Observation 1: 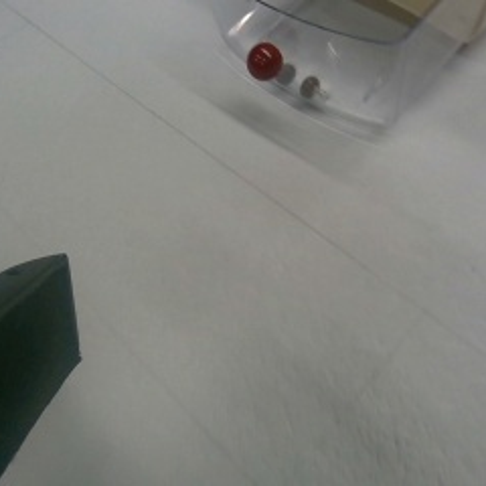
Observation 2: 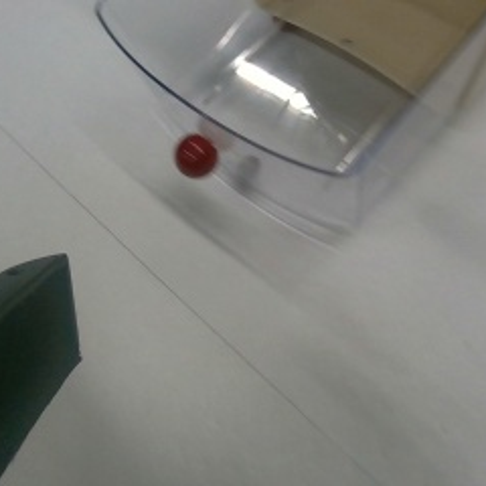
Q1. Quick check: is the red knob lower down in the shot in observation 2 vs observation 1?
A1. yes

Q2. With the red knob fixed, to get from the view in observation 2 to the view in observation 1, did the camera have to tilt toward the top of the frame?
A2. no

